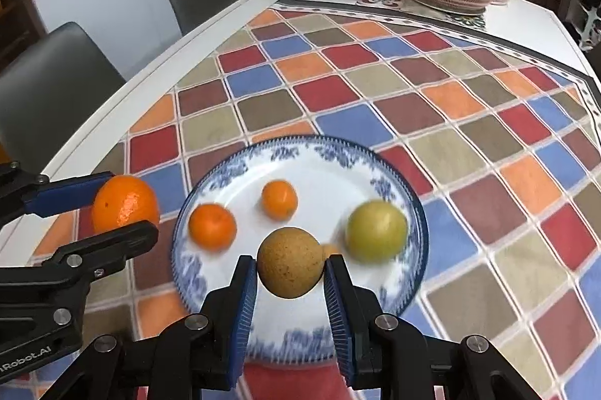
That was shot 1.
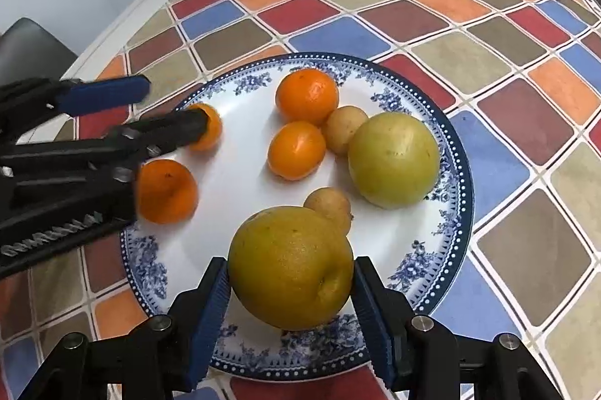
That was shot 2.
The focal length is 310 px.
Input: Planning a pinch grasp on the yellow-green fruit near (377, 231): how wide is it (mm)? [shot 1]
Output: 48 millimetres
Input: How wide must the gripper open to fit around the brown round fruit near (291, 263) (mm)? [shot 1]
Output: 27 millimetres
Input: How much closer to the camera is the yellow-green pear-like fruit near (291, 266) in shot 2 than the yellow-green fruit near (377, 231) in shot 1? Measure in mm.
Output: 111 millimetres
